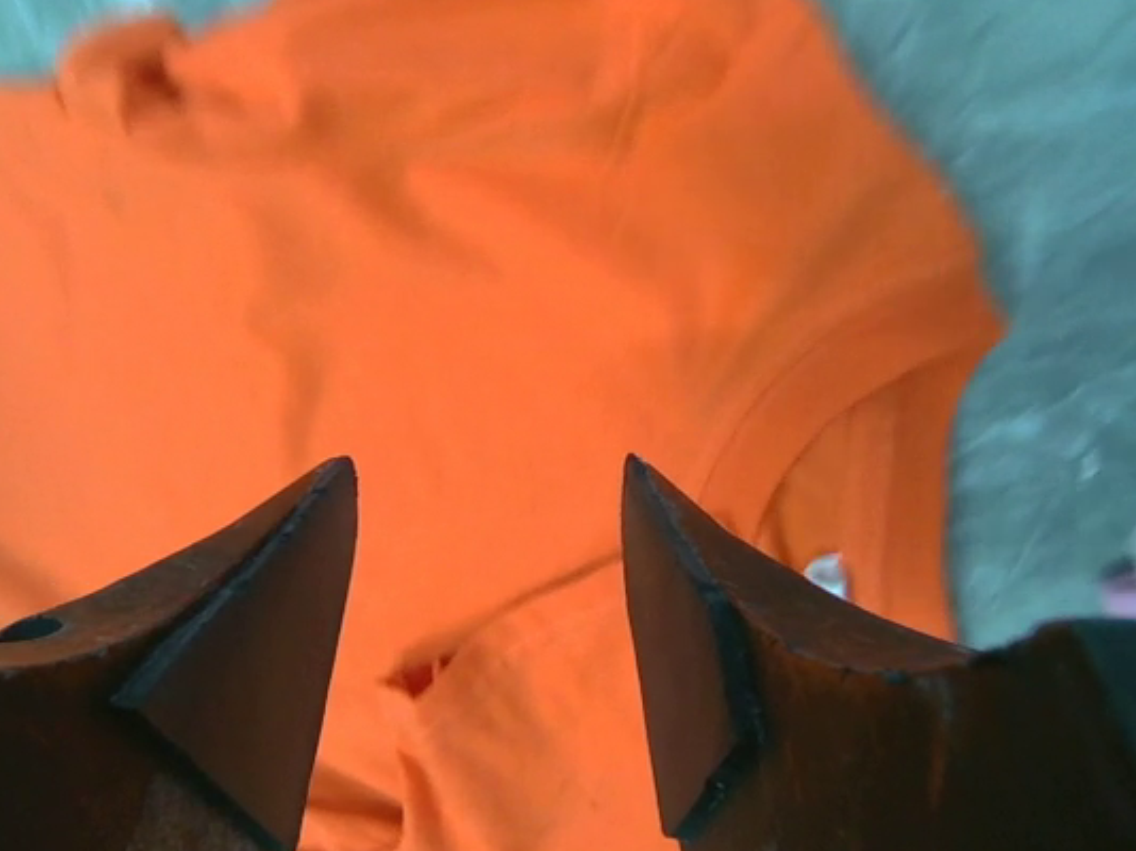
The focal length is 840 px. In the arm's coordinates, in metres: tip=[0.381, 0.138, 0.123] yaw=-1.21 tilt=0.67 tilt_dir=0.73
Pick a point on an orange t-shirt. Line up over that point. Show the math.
Orange t-shirt: at (537, 198)
Spot straight below the gripper: (603, 348)
Offset right in the image ≈ -0.021 m
Offset up in the image ≈ 0.044 m
Image right, in the arm's axes = (cos(yaw), sin(yaw)) = (cos(-1.21), sin(-1.21)) = (0.353, -0.936)
Image up, in the arm's axes = (-sin(yaw), cos(yaw)) = (0.936, 0.353)
Move = offset right × image right + offset up × image up = -0.021 × (0.353, -0.936) + 0.044 × (0.936, 0.353) = (0.034, 0.035) m
Target = tip + move = (0.381, 0.138) + (0.034, 0.035) = (0.415, 0.173) m
Distance to move = √(0.034² + 0.035²) = 0.049 m
Lined up before moving (within 0.02 m)? 0.049 ≥ 0.02, so no
